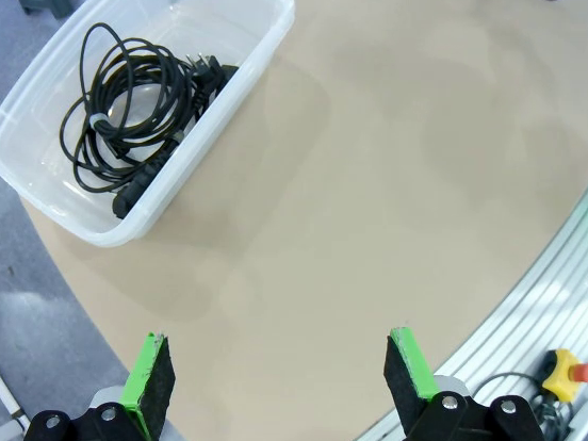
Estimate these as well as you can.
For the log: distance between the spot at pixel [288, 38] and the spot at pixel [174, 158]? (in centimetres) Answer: 26.6 cm.
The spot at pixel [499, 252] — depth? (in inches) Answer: 18.3 in.
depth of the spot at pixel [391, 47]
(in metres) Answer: 0.501 m.
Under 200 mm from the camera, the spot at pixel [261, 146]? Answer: Nope.
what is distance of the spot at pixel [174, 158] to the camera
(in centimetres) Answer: 32.7 cm.
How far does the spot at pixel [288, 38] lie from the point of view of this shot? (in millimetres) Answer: 484 mm.
